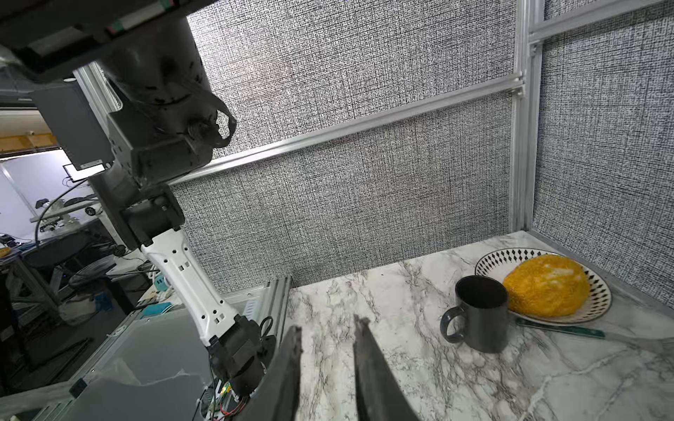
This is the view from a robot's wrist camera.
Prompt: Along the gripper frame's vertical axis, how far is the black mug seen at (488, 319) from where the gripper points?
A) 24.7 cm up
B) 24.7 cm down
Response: B)

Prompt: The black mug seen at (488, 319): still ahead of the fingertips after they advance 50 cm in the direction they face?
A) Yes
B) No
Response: B)

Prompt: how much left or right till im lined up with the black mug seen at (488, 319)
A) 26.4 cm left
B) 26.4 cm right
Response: B)

